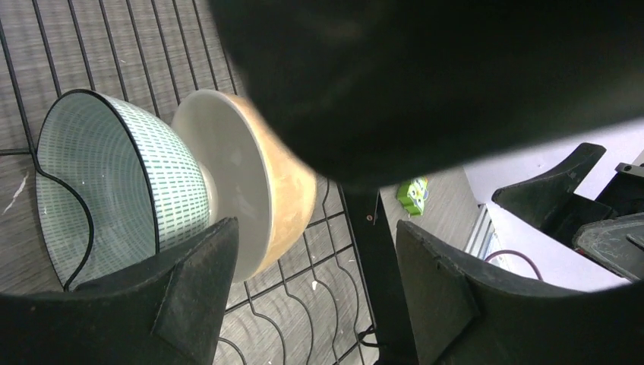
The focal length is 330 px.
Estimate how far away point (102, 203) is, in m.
0.182
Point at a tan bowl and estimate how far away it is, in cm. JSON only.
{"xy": [285, 198], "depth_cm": 16.9}
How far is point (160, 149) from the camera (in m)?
0.133
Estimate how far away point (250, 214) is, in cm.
16.8
